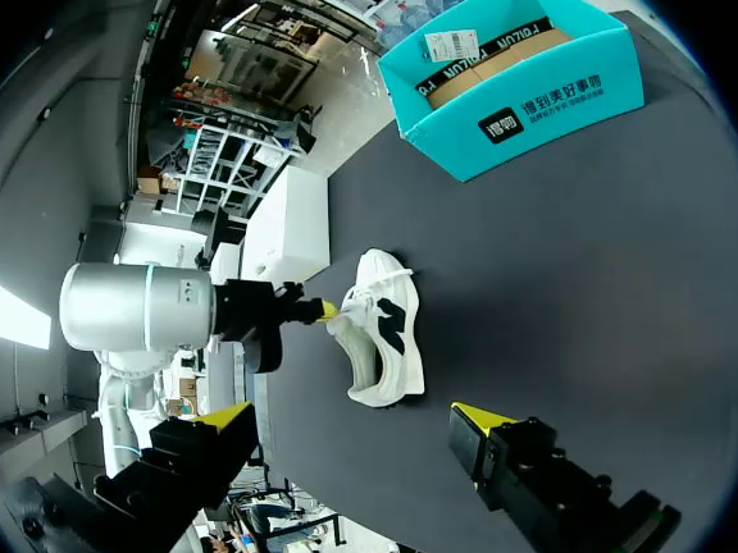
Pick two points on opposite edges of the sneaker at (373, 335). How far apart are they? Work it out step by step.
Physical size ≈ 28.0 cm
Edges: (368, 251), (378, 406)
Apparent size = √((378 − 368)² + (406 − 251)²) = 155 px
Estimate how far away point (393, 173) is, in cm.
54.5
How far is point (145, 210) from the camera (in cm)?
374.8
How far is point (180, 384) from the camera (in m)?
3.623
